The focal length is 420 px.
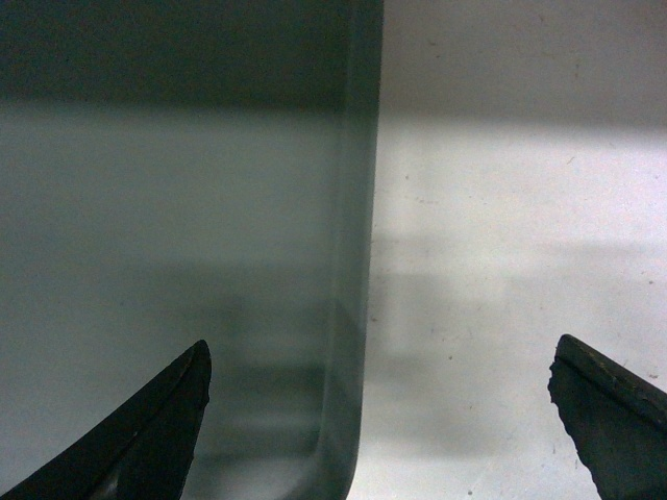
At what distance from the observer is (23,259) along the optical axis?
4.71 inches

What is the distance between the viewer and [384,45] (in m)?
0.14

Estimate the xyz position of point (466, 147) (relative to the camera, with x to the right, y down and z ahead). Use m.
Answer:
(0.042, -0.037, 0.139)

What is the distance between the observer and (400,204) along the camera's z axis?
0.14 metres

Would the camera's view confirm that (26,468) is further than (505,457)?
No

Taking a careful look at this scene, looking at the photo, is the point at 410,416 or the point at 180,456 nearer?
the point at 180,456

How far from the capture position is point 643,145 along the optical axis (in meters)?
0.14

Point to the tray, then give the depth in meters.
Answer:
(168, 230), 0.133 meters

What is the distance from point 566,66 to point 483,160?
4.8 centimetres

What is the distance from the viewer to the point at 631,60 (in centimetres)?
14.7

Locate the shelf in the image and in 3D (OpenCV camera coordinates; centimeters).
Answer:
(521,261), at (6.2, 0.2, 14.3)

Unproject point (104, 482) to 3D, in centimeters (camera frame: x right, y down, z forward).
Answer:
(-3.5, 3.4, 6.2)

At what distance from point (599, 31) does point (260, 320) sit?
15.8 centimetres

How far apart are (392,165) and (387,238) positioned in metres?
0.02

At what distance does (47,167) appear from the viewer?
0.13 m

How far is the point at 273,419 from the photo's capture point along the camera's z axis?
0.407ft

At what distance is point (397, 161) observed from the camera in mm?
135

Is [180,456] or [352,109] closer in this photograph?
[180,456]

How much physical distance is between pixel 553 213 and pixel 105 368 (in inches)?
6.02
